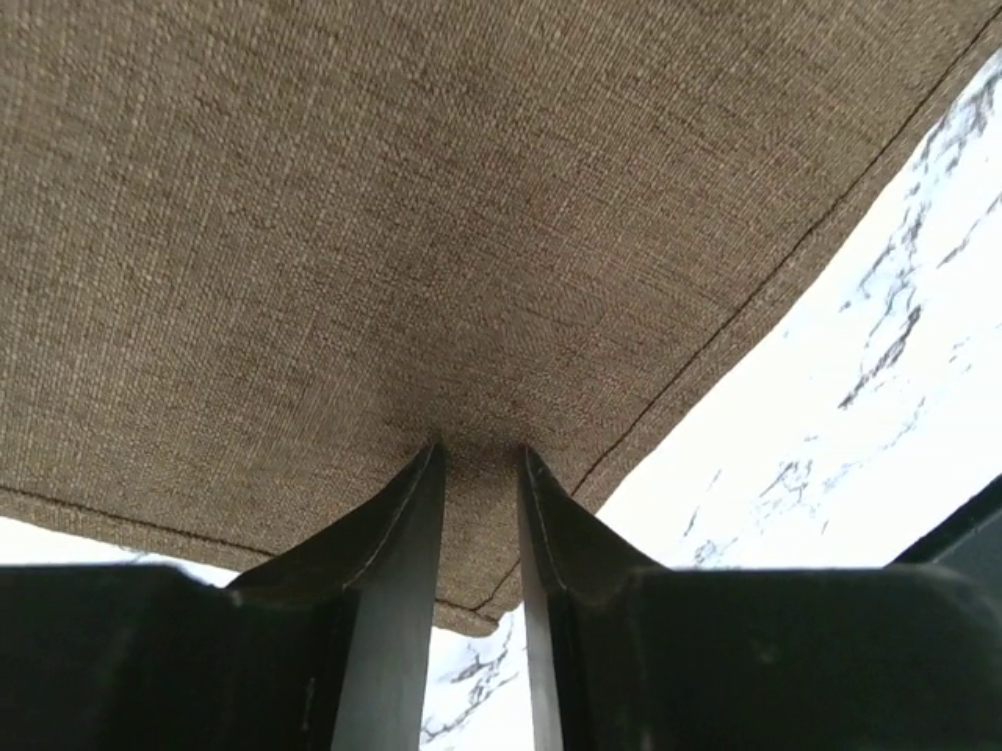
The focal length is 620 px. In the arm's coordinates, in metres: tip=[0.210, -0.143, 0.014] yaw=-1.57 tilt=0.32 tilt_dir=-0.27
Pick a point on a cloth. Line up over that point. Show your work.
Cloth: at (392, 204)
Going straight down, the gripper lands at: (478, 460)
Gap right in the image ≈ -0.015 m
Gap up in the image ≈ 0.063 m
Image right, in the arm's axes = (cos(yaw), sin(yaw)) = (cos(-1.57), sin(-1.57)) = (0.001, -1.000)
Image up, in the arm's axes = (-sin(yaw), cos(yaw)) = (1.000, 0.001)
Move = gap right × image right + gap up × image up = -0.015 × (0.001, -1.000) + 0.063 × (1.000, 0.001) = (0.063, 0.015) m
Goal = tip + move = (0.210, -0.143) + (0.063, 0.015) = (0.273, -0.128) m
Distance to move = √(0.063² + 0.015²) = 0.065 m
Lined up before moving (within 0.02 m)? 0.065 ≥ 0.02, so no
